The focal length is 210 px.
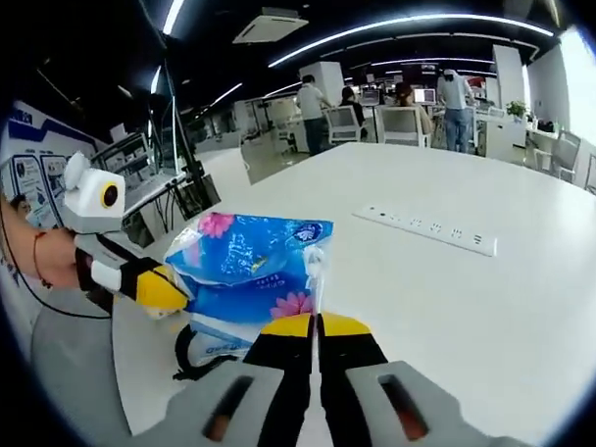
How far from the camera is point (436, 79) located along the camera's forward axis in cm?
198.5

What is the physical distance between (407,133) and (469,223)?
76.22 inches

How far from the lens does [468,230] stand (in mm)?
286

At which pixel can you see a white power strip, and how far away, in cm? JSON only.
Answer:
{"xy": [427, 229], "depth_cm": 32.5}

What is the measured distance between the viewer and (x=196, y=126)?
4227mm

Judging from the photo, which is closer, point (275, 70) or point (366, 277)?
point (366, 277)

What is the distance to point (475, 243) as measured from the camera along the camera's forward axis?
0.255 metres

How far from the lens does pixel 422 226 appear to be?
334 millimetres

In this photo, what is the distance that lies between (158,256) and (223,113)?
5.181m

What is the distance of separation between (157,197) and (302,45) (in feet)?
16.105

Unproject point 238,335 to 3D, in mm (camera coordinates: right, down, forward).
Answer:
(-47, 88, 140)

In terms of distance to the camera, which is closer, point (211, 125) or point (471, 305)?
point (471, 305)

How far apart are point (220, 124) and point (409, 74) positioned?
14.302 feet

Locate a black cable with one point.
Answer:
[183, 353]

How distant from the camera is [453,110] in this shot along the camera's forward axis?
5.397ft

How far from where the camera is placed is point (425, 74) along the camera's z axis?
204.1 centimetres

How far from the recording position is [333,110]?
2.676 m

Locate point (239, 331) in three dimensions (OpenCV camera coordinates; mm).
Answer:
(-46, 83, 140)

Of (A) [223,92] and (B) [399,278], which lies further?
(A) [223,92]
